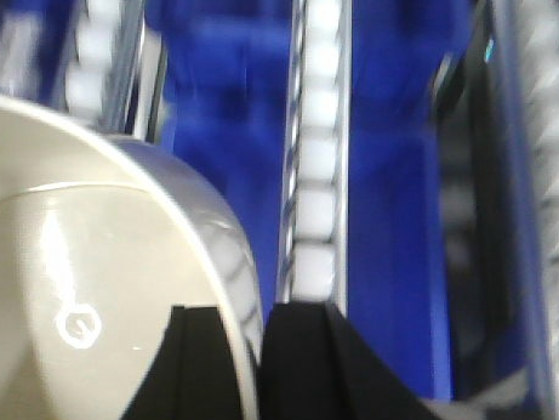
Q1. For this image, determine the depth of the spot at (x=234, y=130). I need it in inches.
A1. about 32.6 inches

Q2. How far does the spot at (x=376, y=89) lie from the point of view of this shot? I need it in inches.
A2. about 32.0 inches

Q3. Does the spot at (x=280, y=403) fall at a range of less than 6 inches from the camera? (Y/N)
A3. Y

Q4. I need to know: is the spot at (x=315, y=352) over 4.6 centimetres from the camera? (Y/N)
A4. Y

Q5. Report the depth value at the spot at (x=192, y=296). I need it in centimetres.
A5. about 16.6 centimetres

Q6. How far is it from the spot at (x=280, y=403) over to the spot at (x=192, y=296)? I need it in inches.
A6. about 3.2 inches

